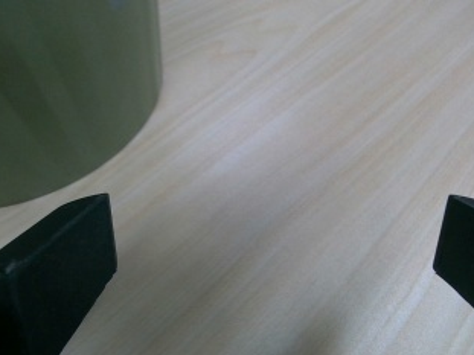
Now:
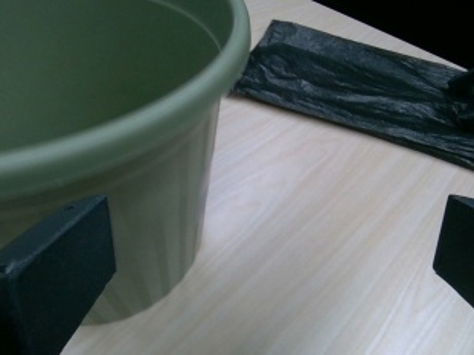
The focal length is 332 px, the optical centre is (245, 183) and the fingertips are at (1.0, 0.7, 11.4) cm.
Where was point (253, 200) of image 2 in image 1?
[246, 48]
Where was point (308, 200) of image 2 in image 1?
[331, 49]
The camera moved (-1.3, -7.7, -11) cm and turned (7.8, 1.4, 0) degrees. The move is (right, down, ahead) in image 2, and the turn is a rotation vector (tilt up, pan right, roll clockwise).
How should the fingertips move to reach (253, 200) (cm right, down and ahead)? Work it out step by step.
In image 1: (246, 48)
Lens distortion: small
Corrected for the turn = (246, 48) rotated by (-7.8, -1.4, 0) degrees = (238, 98)
Disparity in y = 98 - 200 = -102 px
Pixels from centre = 98 - 183 = -85 px
Depth = (focal length × move down - pixels from centre × move ahead) / disparity = (332 × (-7.7) - (-85) × (-11)) / (-102) = (-2556.4 - 935) / (-102) = -3491.4 / (-102) = 34.2 cm
Right of the camera = (x - centre x) × depth / focal length = (253 - 245) × 34.2 / 332 = 0.8 cm
Down from the camera = (y - centre y) × depth / focal length = (200 - 183) × 34.2 / 332 = 1.8 cm
From the fingertips = (right, down, depth) - fingertips = (0.8, 1.8, 34.2) - (1.0, 0.7, 11.4) = (-0.2, 1.1, 22.8) cm
Between the fingers? no
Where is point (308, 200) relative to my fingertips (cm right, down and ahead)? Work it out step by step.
In image 1: (331, 49)
Lens distortion: small
Corrected for the turn = (331, 49) rotated by (-7.8, -1.4, 0) degrees = (319, 100)
Disparity in y = 100 - 200 = -100 px
Pixels from centre = 100 - 183 = -83 px
Depth = (focal length × move down - pixels from centre × move ahead) / disparity = (332 × (-7.7) - (-83) × (-11)) / (-100) = (-2556.4 - 913) / (-100) = -3469.4 / (-100) = 34.7 cm
Right of the camera = (x - centre x) × depth / focal length = (308 - 245) × 34.7 / 332 = 6.6 cm
Down from the camera = (y - centre y) × depth / focal length = (200 - 183) × 34.7 / 332 = 1.8 cm
From the fingertips = (right, down, depth) - fingertips = (6.6, 1.8, 34.7) - (1.0, 0.7, 11.4) = (5.6, 1.1, 23.3) cm
Between the fingers? no
